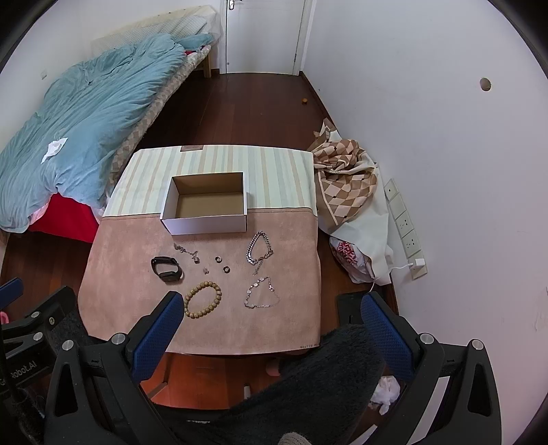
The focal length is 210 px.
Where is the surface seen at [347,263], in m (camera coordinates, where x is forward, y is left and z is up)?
(0.817, -0.303, -0.124)

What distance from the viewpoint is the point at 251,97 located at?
5.306 ft

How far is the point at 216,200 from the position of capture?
19.75 inches

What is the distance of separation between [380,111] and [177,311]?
3.648 feet

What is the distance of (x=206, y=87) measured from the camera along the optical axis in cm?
169.8

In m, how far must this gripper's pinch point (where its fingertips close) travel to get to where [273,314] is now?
0.29

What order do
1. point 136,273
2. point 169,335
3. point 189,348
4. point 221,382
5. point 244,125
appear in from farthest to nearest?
point 244,125 → point 221,382 → point 136,273 → point 189,348 → point 169,335

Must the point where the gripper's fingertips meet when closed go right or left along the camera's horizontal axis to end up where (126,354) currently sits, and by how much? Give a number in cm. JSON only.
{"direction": "left", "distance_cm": 5.6}

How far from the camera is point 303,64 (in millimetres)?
1862

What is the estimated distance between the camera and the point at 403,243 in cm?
75.5

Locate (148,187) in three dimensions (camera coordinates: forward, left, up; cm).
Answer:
(50.7, 34.6, 12.8)

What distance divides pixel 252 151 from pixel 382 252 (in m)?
0.61

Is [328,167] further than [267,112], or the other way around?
[267,112]

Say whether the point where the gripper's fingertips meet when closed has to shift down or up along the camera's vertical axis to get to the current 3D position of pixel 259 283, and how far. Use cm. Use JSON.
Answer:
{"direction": "down", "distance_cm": 6.6}

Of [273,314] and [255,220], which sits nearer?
[273,314]

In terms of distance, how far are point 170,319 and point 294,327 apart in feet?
1.12

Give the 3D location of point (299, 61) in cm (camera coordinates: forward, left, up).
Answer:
(182.4, -30.8, 198.6)

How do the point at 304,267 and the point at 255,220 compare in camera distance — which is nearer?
the point at 304,267

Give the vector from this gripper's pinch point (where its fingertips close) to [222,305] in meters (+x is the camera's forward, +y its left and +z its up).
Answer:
(0.261, 0.099, -0.105)

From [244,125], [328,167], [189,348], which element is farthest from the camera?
[244,125]

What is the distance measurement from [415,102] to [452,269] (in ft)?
2.08

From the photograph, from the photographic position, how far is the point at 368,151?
978 millimetres

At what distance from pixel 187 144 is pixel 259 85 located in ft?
3.72

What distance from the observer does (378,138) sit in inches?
34.15

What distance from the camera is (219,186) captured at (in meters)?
0.49

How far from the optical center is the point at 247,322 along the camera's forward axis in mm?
379

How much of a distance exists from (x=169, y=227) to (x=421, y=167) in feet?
2.75
